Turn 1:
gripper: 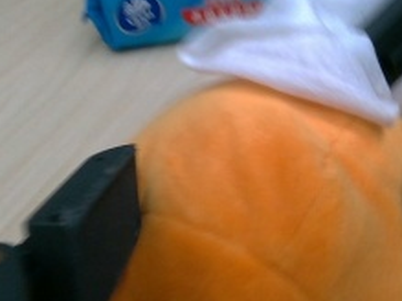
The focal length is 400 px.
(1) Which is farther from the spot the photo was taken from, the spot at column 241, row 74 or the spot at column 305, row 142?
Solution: spot at column 241, row 74
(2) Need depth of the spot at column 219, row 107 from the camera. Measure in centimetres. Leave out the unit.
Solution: 9.8
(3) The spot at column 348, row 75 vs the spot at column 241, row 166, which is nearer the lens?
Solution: spot at column 241, row 166
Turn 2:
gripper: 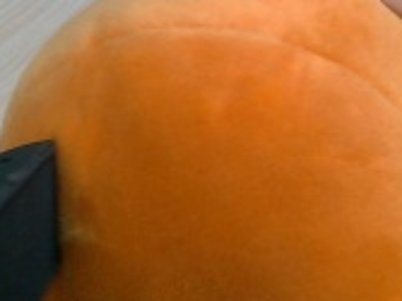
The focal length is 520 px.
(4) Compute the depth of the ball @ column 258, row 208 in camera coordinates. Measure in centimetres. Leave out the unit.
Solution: 8.1
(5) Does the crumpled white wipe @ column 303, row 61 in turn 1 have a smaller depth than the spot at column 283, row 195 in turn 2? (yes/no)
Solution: no
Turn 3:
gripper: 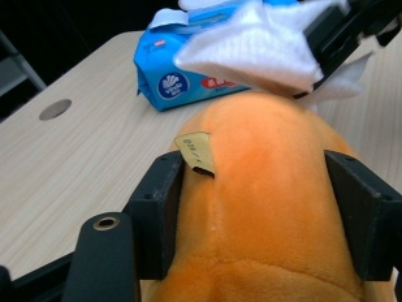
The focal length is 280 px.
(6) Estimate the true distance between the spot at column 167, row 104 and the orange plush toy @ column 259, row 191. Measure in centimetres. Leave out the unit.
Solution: 26.6
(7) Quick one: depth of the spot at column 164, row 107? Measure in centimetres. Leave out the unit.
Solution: 33.4
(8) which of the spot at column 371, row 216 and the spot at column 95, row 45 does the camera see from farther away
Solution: spot at column 95, row 45
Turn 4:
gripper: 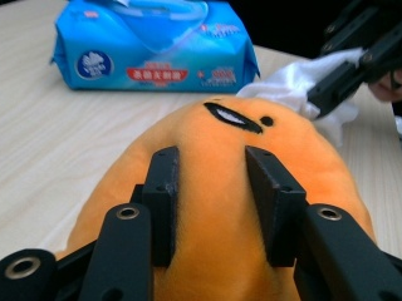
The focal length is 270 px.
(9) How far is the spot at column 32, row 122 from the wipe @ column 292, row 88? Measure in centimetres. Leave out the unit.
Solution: 22.1
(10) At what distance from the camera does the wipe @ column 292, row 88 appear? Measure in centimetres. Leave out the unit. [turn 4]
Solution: 18.2
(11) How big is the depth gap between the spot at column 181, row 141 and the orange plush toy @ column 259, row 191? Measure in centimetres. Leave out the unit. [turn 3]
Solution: 2.1
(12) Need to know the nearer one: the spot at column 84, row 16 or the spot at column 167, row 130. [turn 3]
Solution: spot at column 167, row 130
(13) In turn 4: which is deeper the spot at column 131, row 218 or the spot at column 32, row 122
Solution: spot at column 32, row 122
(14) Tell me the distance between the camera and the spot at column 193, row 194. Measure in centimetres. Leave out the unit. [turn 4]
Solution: 8.8
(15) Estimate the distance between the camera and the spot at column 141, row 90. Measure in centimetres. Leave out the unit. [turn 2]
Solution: 8.6
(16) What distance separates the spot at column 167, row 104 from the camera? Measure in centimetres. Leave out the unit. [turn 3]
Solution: 33.1
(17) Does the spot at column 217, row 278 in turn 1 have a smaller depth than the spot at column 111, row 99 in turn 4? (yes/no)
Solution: yes
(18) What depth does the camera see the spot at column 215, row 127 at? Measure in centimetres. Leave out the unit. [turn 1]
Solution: 9.5
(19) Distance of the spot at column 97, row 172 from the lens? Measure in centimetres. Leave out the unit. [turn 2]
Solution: 8.8
